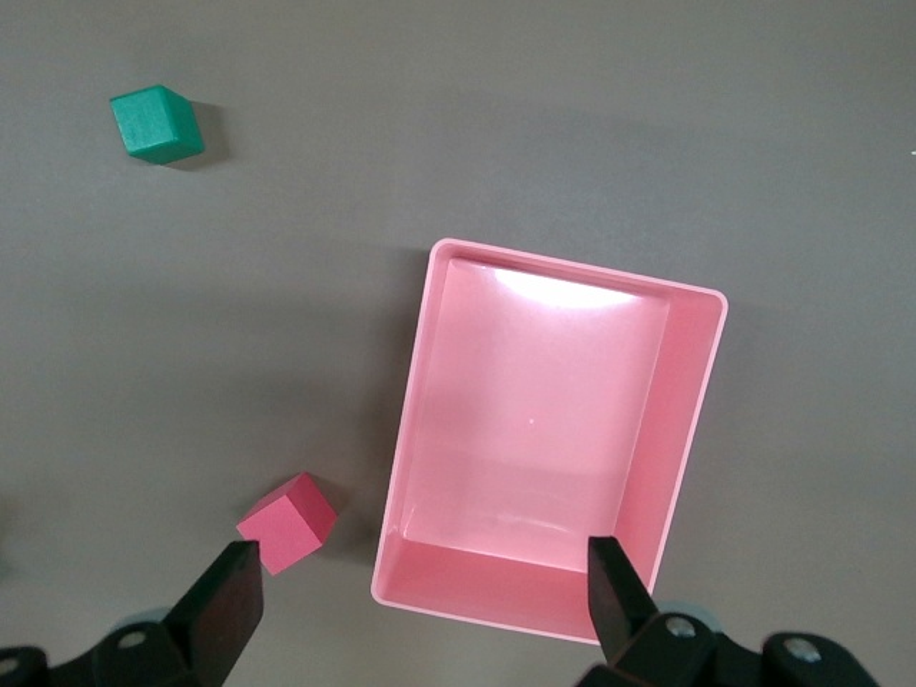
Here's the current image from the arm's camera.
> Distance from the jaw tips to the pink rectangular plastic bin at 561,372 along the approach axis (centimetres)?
Approximately 38.1 cm.
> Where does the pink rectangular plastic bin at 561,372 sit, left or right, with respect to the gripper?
Right.
